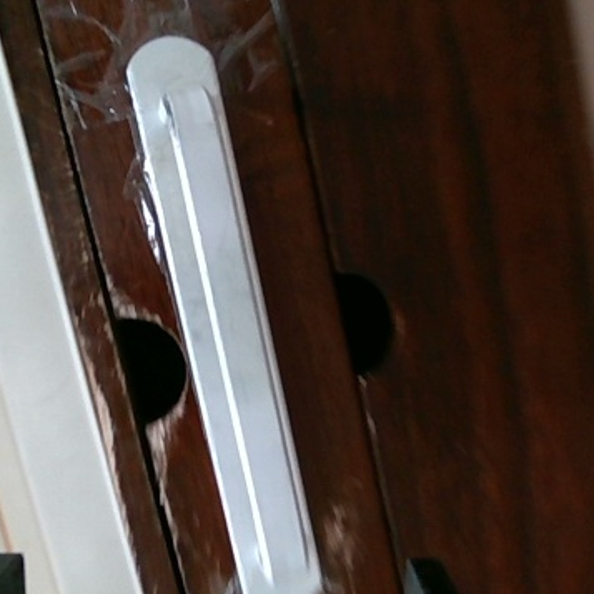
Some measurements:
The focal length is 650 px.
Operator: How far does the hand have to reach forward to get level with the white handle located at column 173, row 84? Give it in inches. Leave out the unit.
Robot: 2.9
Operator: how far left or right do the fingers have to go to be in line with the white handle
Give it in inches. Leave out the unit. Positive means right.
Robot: -0.6
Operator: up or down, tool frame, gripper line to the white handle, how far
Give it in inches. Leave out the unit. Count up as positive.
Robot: +4.9
